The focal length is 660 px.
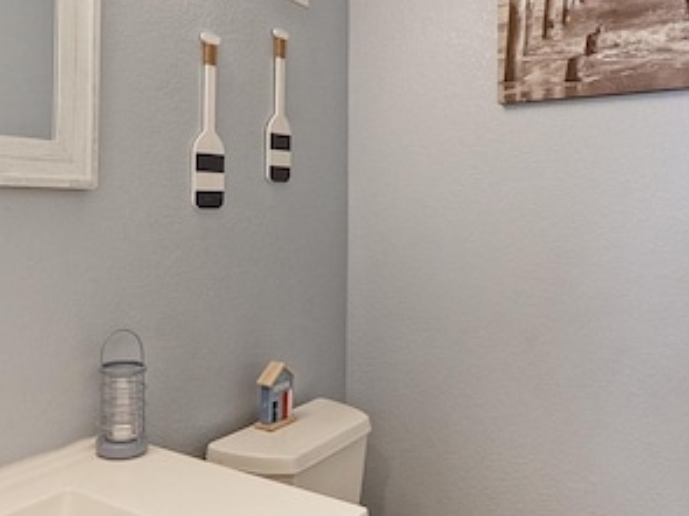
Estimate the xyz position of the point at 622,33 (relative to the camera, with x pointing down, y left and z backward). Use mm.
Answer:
(-523, -637, -1560)

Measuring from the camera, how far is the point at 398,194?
1886 millimetres

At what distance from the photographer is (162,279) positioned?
4.36 feet

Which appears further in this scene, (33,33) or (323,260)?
(323,260)

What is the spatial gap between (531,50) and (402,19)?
38cm

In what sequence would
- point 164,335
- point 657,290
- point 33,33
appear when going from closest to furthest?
point 33,33
point 164,335
point 657,290

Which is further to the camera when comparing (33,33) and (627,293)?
(627,293)

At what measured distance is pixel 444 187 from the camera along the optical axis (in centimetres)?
182

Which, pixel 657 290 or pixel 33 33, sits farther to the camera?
pixel 657 290

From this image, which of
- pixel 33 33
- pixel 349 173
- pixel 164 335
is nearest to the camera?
pixel 33 33

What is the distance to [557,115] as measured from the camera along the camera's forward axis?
1670mm

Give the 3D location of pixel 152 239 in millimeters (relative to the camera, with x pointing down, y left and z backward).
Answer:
(-40, 387, -1299)

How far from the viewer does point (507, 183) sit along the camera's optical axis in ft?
5.70

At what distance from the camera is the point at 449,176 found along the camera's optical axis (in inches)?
71.3

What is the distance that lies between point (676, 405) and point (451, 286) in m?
0.58

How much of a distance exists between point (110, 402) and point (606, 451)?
116cm

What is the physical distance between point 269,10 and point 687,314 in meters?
1.19

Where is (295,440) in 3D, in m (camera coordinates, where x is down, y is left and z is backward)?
(0.39, 0.11, -1.47)

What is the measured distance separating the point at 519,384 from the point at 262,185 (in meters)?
0.83

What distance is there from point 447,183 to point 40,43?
3.60 feet

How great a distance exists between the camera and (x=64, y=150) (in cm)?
110

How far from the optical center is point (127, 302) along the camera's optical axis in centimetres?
125

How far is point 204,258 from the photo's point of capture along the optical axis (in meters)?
1.43
